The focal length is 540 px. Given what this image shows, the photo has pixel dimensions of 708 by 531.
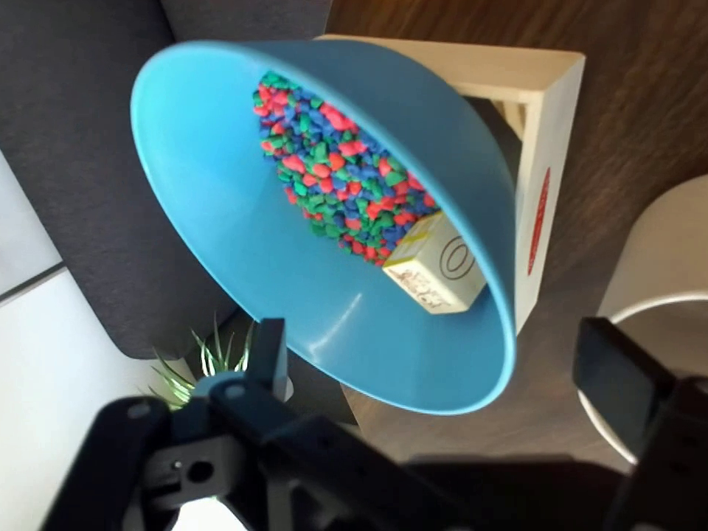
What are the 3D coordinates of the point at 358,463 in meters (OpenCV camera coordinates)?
(0.001, 0.032, 0.086)

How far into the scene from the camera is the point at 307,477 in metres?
0.085

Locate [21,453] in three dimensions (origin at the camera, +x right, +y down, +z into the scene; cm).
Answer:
(-80.0, 45.4, 126.9)

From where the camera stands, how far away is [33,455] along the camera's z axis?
1.291 meters

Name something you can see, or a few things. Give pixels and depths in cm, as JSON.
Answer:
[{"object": "blue bowl", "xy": [328, 324], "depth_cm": 28.5}, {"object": "box", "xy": [543, 198], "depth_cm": 23.9}, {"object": "small white-and-yellow carton", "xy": [439, 266], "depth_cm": 22.5}, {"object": "beige round container", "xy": [704, 243], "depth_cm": 18.0}]

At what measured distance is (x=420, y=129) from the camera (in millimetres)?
154

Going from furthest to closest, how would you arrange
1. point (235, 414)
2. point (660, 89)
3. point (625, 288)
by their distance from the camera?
point (660, 89)
point (625, 288)
point (235, 414)

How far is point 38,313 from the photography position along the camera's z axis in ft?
4.054

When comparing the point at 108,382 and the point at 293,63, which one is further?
the point at 108,382

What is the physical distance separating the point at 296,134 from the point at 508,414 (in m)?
0.240

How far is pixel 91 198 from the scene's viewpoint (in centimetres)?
114.1

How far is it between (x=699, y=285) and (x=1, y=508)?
1564mm

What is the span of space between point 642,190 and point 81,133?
3.628 ft

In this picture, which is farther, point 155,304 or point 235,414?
point 155,304

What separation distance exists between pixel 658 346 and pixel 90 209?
116.4cm

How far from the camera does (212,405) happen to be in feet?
0.361

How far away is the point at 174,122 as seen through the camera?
0.739 feet

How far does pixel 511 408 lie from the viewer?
1.199 ft
